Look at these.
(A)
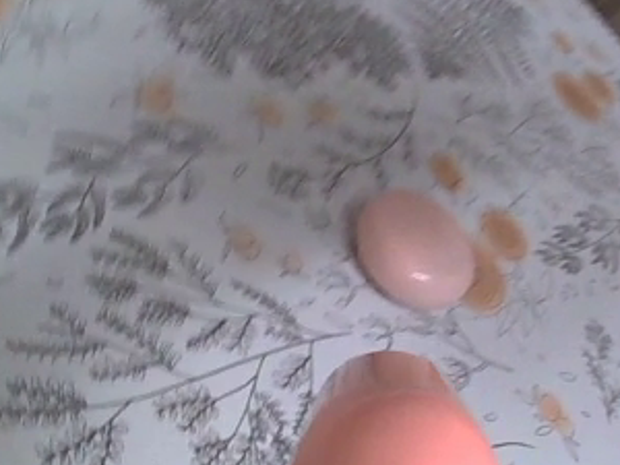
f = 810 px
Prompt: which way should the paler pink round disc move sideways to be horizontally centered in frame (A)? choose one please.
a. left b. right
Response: a

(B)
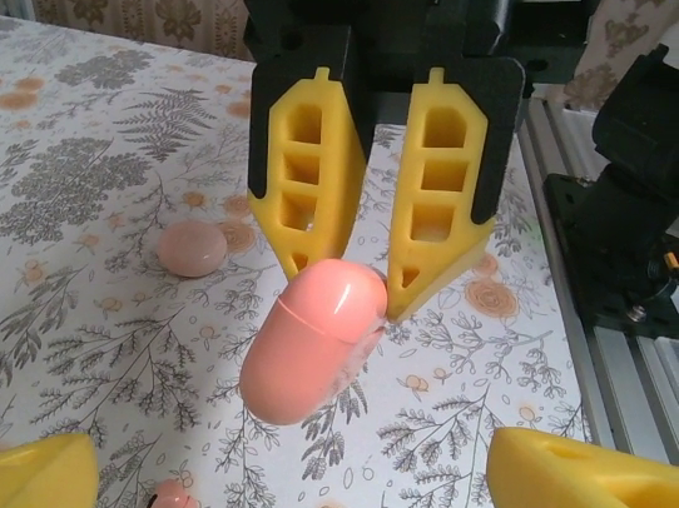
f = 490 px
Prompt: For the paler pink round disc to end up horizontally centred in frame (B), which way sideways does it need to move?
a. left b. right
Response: b

